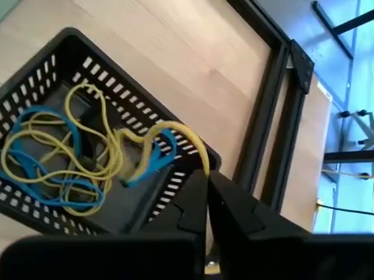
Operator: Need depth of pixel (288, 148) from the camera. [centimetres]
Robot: ~34.2 cm.
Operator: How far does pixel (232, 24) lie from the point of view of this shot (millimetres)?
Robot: ~334 mm.
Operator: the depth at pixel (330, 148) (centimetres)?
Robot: ~209.6 cm.
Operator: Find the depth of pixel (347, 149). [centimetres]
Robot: ~221.5 cm.
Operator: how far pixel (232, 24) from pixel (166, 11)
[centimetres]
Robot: ~10.3 cm.
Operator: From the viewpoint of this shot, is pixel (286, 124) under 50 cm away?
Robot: Yes.
